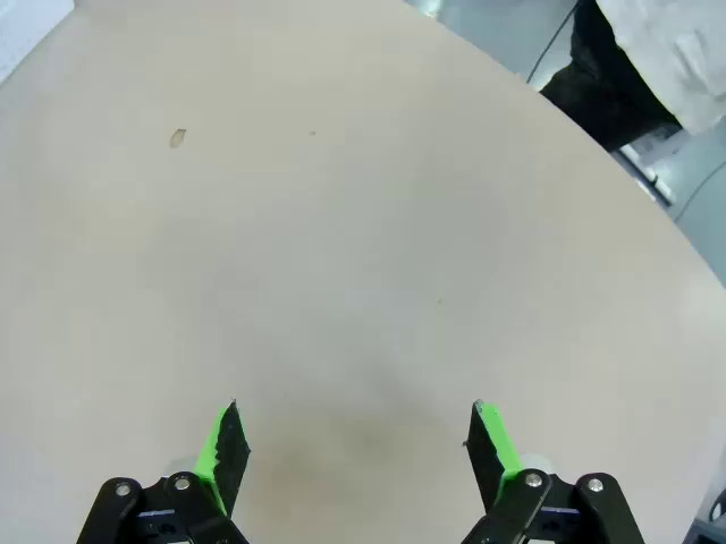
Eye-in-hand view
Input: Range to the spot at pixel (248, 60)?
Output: About 27.8 centimetres.
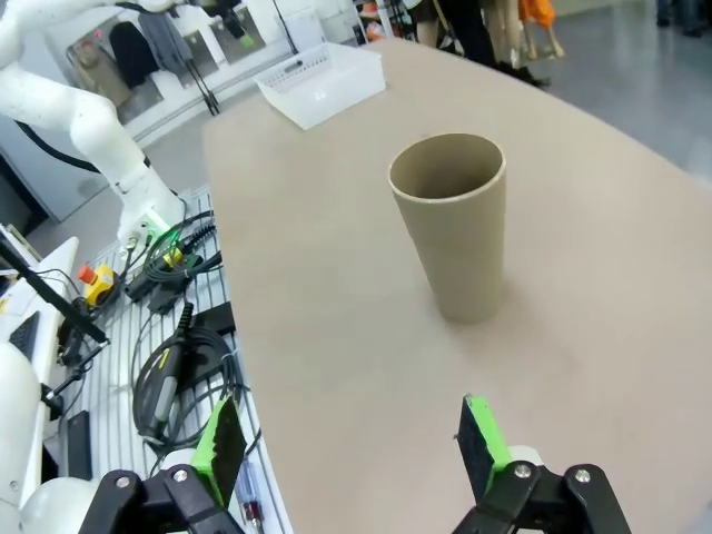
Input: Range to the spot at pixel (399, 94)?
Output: About 71.9 centimetres.
